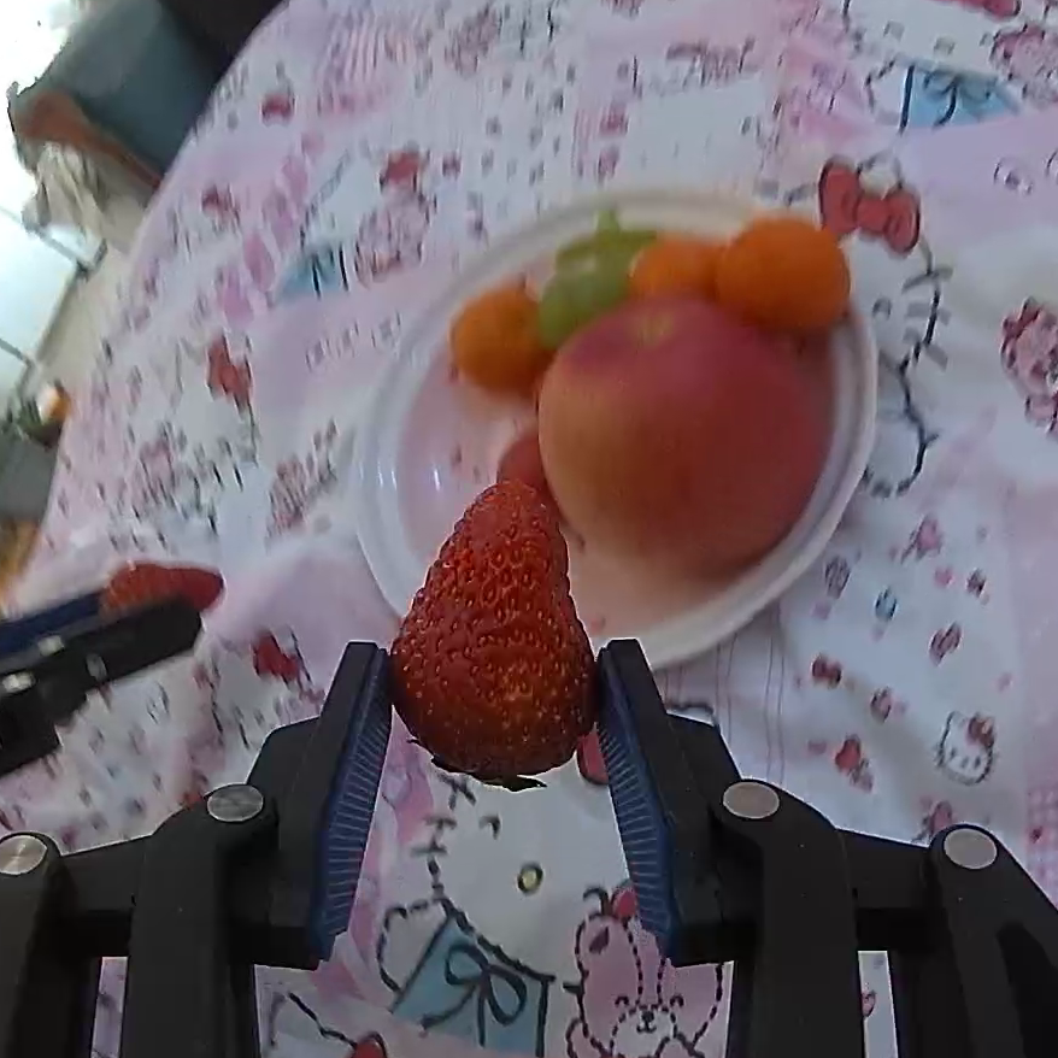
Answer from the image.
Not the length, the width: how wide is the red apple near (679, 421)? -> 8.3 centimetres
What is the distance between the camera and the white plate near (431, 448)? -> 30.7 centimetres
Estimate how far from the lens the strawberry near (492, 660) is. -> 11.6 centimetres
